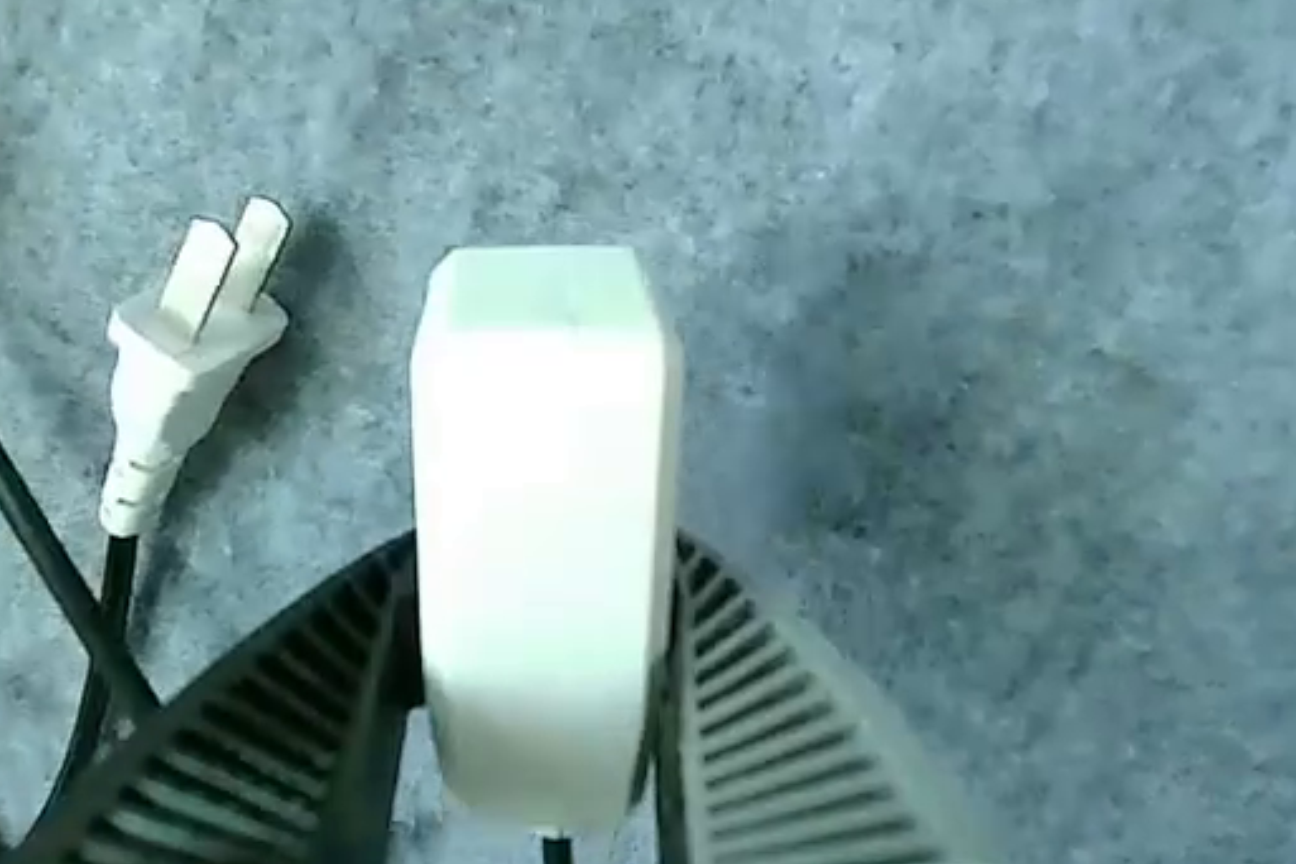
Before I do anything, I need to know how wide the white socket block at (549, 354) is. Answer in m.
My estimate is 0.023 meters.

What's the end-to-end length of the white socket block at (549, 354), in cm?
My estimate is 5.9 centimeters.

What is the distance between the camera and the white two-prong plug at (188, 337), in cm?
The camera is 14.4 centimeters from the white two-prong plug at (188, 337).

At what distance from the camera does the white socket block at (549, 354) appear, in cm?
Maybe 9.6 centimeters.

